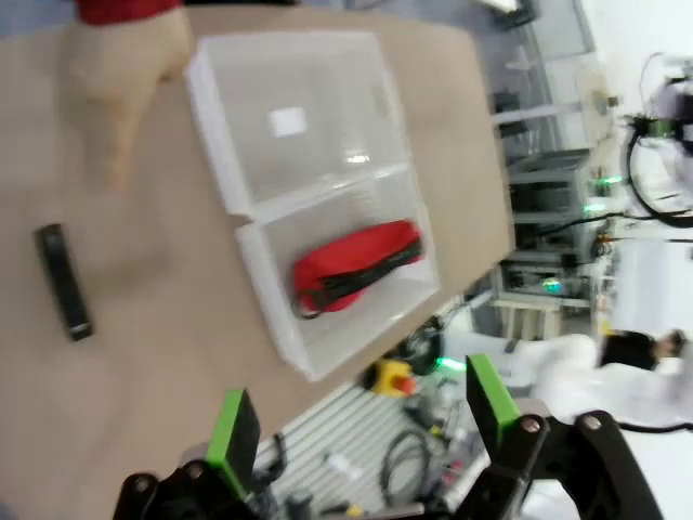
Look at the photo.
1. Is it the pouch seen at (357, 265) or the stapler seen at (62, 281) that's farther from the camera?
The farther one is the pouch.
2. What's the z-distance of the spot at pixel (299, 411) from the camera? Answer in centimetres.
It's roughly 56.3 cm from the lens.
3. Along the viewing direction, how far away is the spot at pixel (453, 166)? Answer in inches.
The depth is 32.1 in.
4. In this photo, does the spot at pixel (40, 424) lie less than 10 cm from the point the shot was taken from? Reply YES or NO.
NO.
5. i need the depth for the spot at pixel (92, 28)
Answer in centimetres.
Its depth is about 31.5 cm.
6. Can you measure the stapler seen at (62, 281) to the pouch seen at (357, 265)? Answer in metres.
Somewhere around 0.369 m.
